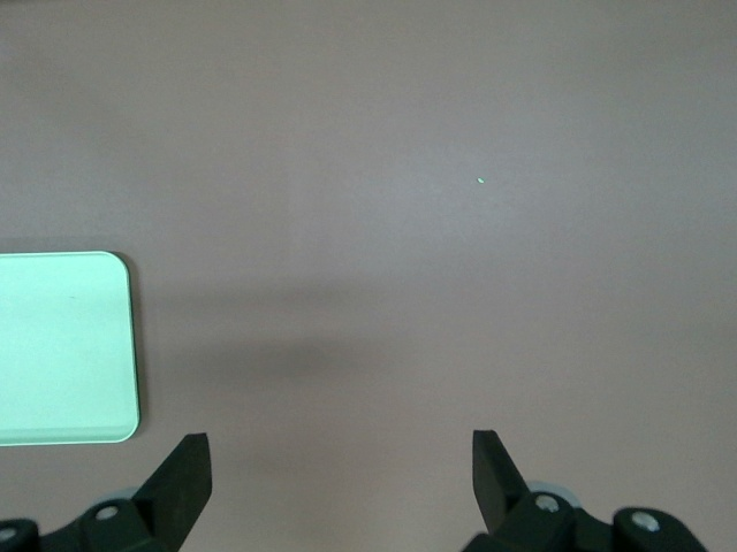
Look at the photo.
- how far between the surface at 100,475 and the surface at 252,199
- 17.8 inches
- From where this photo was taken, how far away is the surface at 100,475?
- 24.9 inches
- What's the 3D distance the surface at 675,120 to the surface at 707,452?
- 18.2 inches
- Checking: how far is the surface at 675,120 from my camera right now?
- 22.6 inches
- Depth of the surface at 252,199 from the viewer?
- 23.2 inches
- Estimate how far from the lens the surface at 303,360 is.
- 24.1 inches
